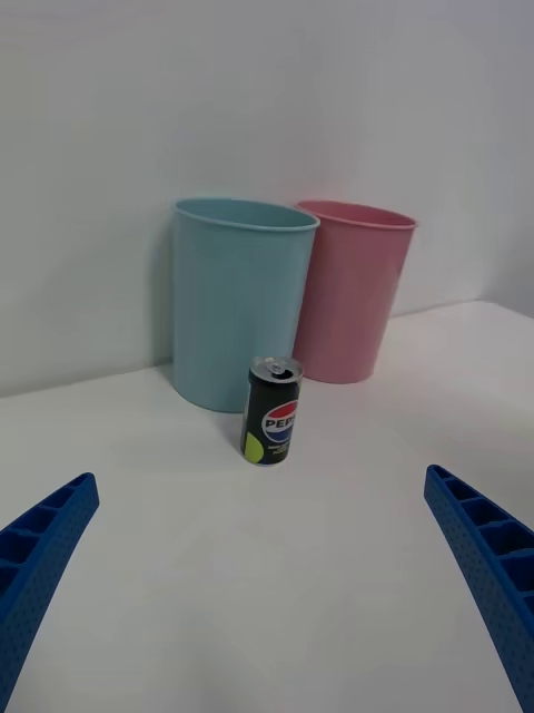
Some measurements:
* **3D dist the spot at (193, 370) to the spot at (496, 306) (inches):** 32
* **3D dist the can at (270, 411) to the spot at (170, 235) (inches):** 10
* **the spot at (170, 235) range from camera (inches):** 21
